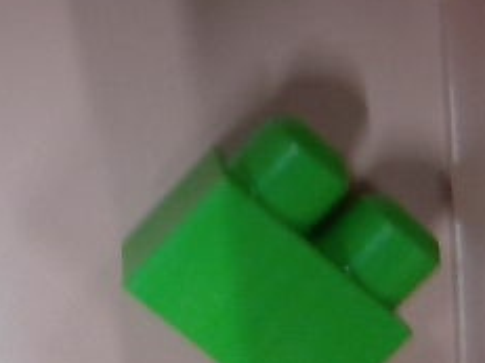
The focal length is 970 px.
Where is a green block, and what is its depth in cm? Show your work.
Pixel: (276, 305)
Edge pixels: (184, 182), (389, 355)
Size in pixels = √((389 − 184)² + (355 − 182)²) = 268 px
Real size ≈ 6.6 cm
Depth = focal length × real size ÷ size in pixels = 970 × 6.6 ÷ 268 = 23.9 cm
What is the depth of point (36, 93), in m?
0.256
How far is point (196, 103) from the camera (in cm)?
25.5
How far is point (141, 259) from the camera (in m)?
0.240
